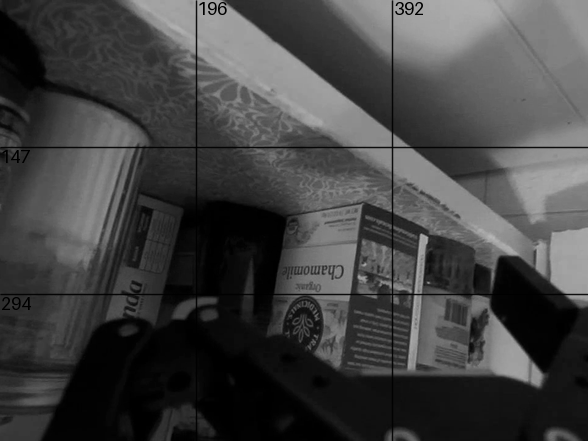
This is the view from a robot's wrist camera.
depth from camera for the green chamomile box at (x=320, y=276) Somewhere near 299 mm.
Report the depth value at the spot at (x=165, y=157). About 268 mm from the camera.
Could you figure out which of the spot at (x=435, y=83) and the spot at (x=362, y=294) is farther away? the spot at (x=435, y=83)
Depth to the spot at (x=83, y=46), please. 166 mm from the camera.
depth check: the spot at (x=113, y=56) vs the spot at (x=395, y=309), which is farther Farther: the spot at (x=395, y=309)
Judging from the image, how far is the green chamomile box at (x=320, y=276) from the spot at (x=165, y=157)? ~124 mm
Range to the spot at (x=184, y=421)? Somewhere near 326 mm.
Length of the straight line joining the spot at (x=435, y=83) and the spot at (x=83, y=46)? About 239 mm, straight-line.
